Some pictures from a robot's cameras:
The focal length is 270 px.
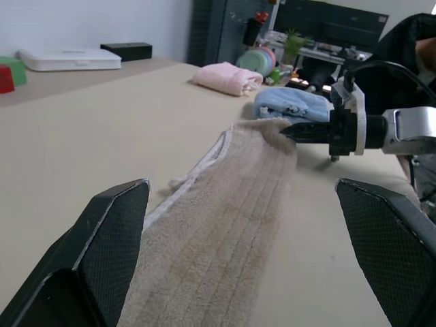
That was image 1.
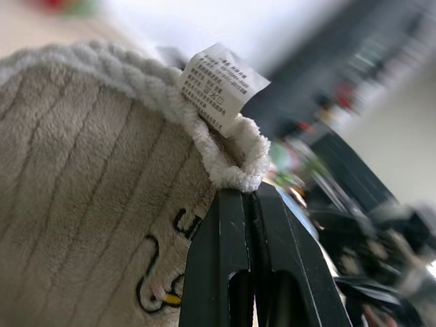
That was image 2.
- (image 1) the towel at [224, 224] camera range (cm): 24.9
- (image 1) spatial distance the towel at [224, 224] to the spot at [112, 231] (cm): 18.6
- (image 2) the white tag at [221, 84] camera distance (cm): 8.7
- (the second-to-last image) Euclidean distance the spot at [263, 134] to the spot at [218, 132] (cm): 7.8
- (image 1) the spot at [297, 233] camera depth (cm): 26.1
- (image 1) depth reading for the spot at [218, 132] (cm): 42.8
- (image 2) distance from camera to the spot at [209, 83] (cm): 8.8
